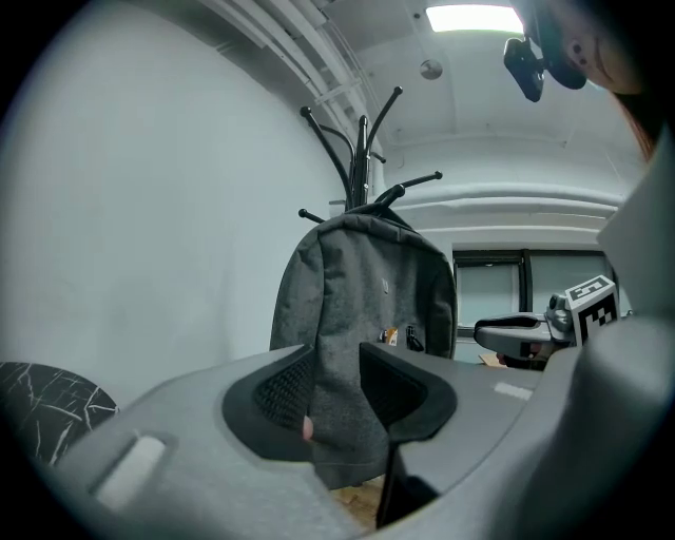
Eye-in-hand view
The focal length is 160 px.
* **proximity winner point (467,302) vs point (451,203):** point (451,203)
* **backpack pixel:** (365,306)
* **dist point (334,180) to point (291,233) (centimeters):** 95.2
